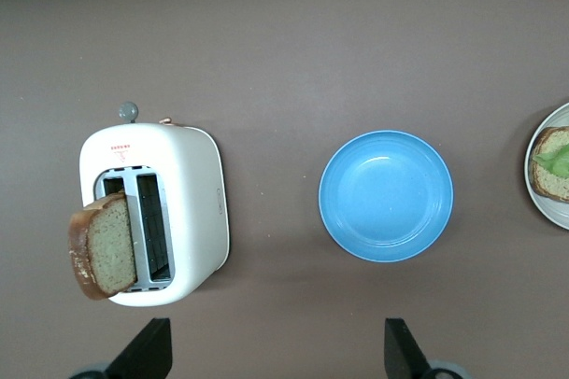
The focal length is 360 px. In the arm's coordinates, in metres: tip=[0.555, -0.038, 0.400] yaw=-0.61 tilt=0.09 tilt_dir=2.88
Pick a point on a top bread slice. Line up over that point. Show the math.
Top bread slice: at (100, 245)
Where the gripper would land: (318, 197)
Gap right in the picture ≈ -0.217 m
Gap up in the picture ≈ -0.016 m
Picture right, in the arm's axes = (cos(yaw), sin(yaw)) = (cos(-0.61), sin(-0.61)) = (0.820, -0.573)
Picture up, in the arm's axes = (-sin(yaw), cos(yaw)) = (0.573, 0.820)
Move = gap right × picture right + gap up × picture up = -0.217 × (0.820, -0.573) + (-0.016) × (0.573, 0.820) = (-0.187, 0.111) m
New position = tip + move = (0.555, -0.038) + (-0.187, 0.111) = (0.368, 0.073) m
Distance to move = √((-0.187)² + 0.111²) = 0.217 m
Lined up to begin with (within 0.02 m)? 0.217 ≥ 0.02, so no
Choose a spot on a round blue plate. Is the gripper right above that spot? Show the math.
Round blue plate: at (387, 184)
Where the gripper would land: (318, 197)
Gap right in the picture ≈ 0.106 m
Gap up in the picture ≈ 0.019 m
Picture right, in the arm's axes = (cos(yaw), sin(yaw)) = (cos(-0.61), sin(-0.61)) = (0.820, -0.573)
Picture up, in the arm's axes = (-sin(yaw), cos(yaw)) = (0.573, 0.820)
Move = gap right × picture right + gap up × picture up = 0.106 × (0.820, -0.573) + 0.019 × (0.573, 0.820) = (0.098, -0.045) m
New position = tip + move = (0.555, -0.038) + (0.098, -0.045) = (0.653, -0.083) m
Distance to move = √(0.098² + (-0.045)²) = 0.108 m
Lined up (within 0.02 m)? 0.108 ≥ 0.02, so no
